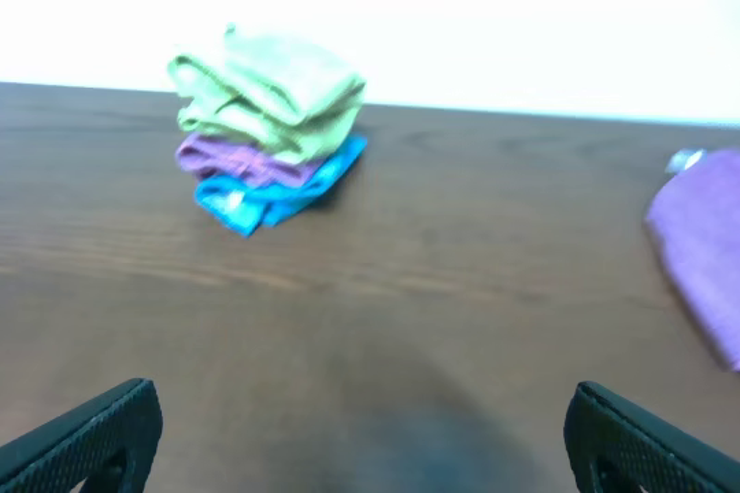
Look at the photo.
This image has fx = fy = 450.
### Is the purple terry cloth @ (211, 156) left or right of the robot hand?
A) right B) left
B

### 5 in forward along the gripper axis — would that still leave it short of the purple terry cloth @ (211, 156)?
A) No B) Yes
B

